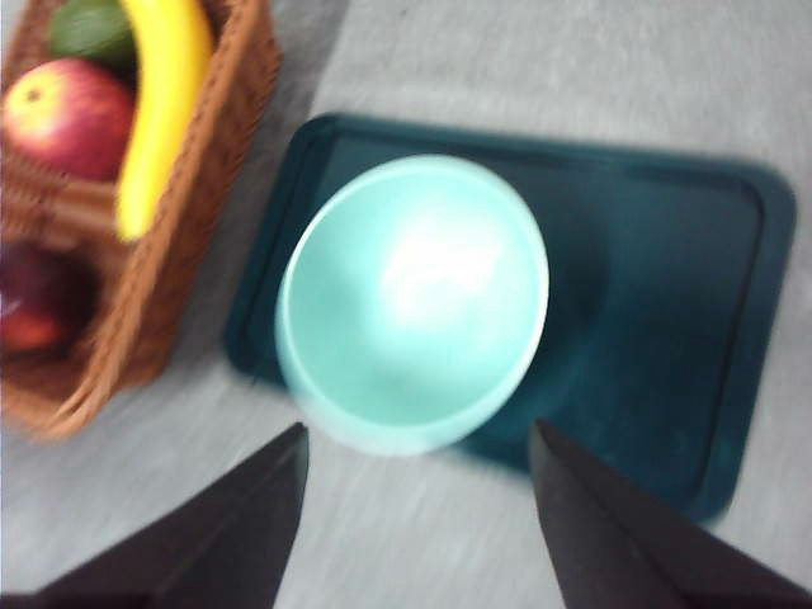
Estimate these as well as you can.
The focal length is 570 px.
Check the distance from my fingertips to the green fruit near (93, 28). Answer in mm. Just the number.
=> 353
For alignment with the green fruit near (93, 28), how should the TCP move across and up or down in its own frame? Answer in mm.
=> 194 to the left and 101 up
